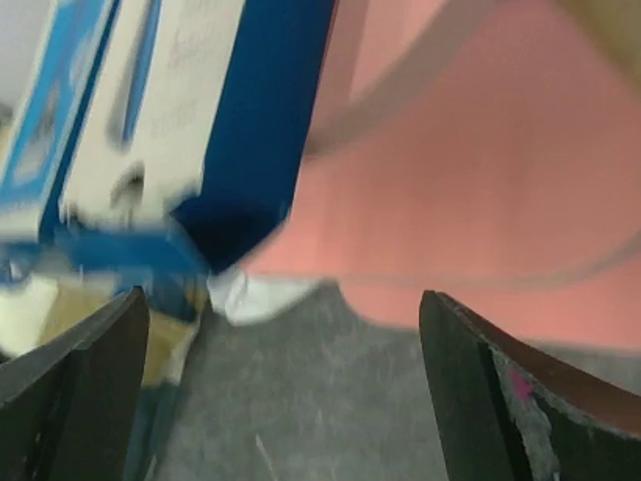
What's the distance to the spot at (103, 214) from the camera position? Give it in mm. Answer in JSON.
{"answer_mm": 210}
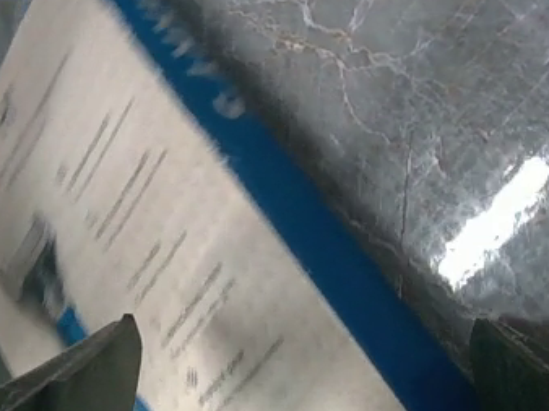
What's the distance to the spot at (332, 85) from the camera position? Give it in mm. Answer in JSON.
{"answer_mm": 179}
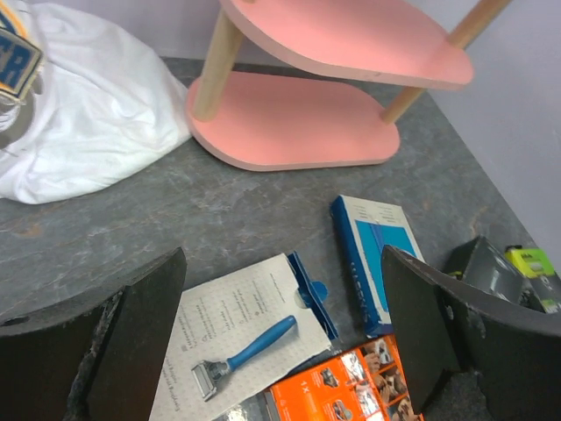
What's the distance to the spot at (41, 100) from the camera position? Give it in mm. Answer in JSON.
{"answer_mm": 343}
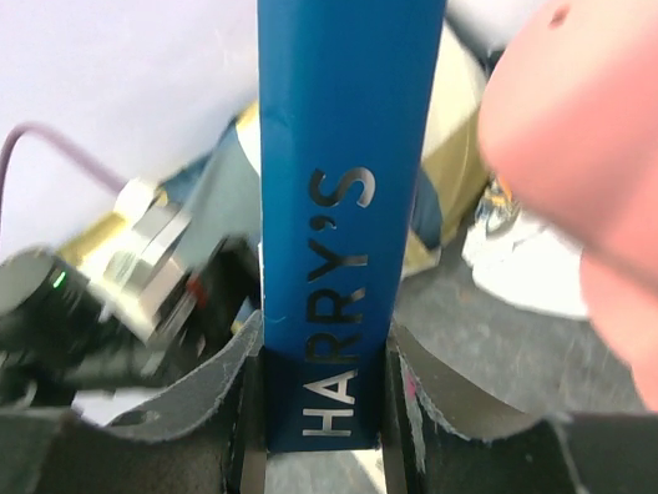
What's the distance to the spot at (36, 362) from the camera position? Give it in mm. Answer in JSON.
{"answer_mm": 323}
